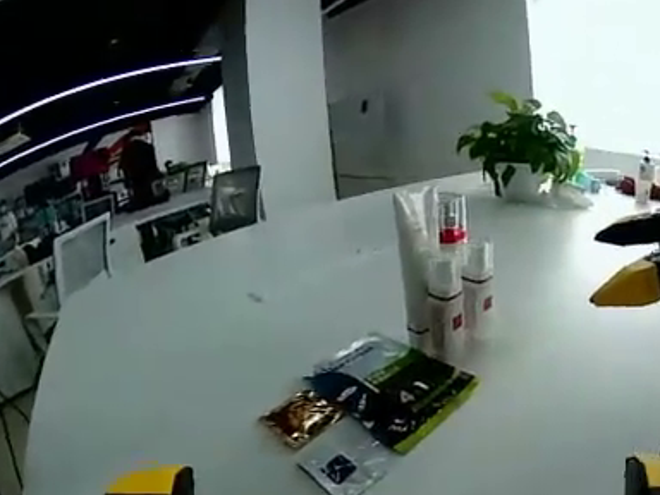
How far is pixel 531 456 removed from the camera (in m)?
0.216

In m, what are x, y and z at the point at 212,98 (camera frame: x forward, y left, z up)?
(4.920, 1.836, 2.217)

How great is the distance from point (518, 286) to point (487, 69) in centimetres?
261.1

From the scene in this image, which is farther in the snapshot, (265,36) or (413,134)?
(413,134)

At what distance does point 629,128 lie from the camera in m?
1.679

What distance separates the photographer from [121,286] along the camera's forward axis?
86.0cm

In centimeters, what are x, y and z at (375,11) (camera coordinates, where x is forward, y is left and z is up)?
(319.8, -31.0, 248.0)

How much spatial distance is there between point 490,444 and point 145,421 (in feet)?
1.196

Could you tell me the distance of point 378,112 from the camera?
11.203ft

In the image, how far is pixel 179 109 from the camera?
4703 millimetres

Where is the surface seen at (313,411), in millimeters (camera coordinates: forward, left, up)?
(325, 21, -155)

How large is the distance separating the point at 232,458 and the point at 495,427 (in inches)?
9.34

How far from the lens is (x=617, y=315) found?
360 millimetres

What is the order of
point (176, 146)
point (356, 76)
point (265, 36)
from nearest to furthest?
point (265, 36) → point (356, 76) → point (176, 146)

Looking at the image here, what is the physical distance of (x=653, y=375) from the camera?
244 millimetres

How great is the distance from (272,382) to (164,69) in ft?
16.993

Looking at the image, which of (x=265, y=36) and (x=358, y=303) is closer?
(x=358, y=303)

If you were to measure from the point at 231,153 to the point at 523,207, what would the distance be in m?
2.935

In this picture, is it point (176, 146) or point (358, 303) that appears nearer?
point (358, 303)

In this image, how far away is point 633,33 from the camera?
4.734 feet

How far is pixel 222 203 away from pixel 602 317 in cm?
233.9

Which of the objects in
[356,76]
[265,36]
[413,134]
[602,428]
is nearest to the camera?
[602,428]

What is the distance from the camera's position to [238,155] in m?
3.219
